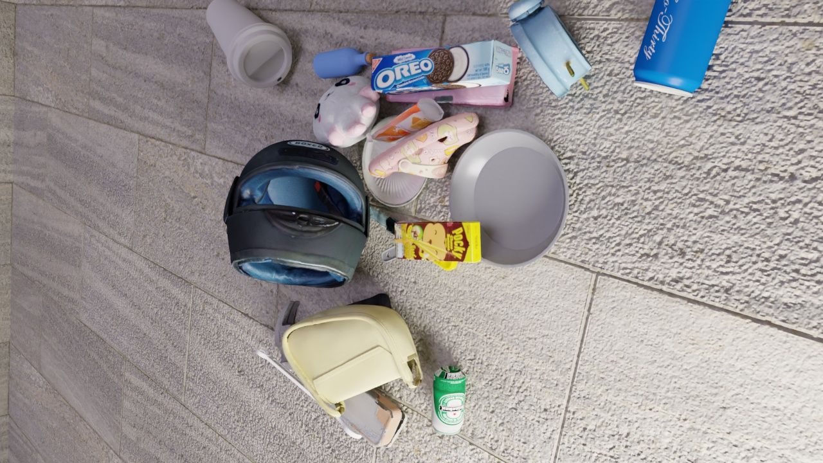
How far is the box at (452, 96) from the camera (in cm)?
93.3
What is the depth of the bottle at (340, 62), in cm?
106.3
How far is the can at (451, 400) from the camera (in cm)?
95.6
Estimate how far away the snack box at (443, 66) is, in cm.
88.8
